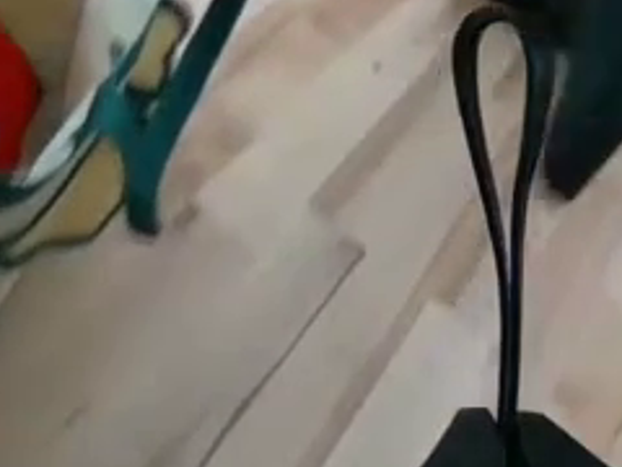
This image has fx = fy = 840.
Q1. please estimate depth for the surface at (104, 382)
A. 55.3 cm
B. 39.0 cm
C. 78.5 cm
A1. B

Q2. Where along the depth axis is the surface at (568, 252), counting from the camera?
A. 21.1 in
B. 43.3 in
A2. A

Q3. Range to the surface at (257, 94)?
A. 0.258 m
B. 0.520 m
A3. B

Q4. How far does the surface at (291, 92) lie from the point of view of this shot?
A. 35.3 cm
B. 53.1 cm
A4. B

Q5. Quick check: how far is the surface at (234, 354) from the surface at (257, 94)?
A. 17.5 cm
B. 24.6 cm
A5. A

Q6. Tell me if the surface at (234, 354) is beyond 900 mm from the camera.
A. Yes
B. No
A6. B

